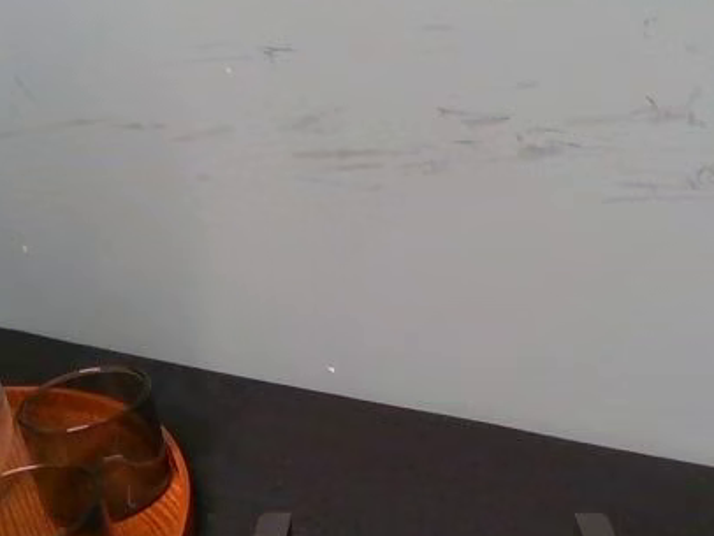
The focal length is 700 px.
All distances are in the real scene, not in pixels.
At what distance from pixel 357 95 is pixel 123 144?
7.71 inches

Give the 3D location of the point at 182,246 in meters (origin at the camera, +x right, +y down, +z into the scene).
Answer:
(-0.125, -0.014, 0.513)

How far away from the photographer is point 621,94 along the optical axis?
33.3cm

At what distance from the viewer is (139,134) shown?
0.499 metres

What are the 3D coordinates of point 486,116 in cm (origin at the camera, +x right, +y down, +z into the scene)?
(6.9, -8.0, 37.0)

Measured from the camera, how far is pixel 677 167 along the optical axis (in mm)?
329

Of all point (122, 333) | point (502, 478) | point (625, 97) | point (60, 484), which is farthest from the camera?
point (122, 333)

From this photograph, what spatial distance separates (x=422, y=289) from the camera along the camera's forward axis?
0.423 metres

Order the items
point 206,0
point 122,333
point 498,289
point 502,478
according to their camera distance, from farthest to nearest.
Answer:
point 122,333, point 206,0, point 498,289, point 502,478

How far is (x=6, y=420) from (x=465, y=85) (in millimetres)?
315

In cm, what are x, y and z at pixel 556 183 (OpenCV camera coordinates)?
(10.5, -4.4, 36.1)

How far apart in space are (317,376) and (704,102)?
298 mm

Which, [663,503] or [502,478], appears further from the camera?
[502,478]

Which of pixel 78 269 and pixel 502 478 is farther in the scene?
pixel 78 269

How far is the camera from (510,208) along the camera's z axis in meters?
0.378

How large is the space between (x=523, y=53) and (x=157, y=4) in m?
0.239

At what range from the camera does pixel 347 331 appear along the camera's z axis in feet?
1.513

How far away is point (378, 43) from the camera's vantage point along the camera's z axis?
15.26 inches

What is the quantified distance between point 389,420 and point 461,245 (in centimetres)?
12.2

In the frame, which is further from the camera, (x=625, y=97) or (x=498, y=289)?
(x=498, y=289)

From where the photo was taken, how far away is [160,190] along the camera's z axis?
19.94 inches

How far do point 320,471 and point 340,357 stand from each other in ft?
0.331

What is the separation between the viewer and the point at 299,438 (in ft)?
1.387
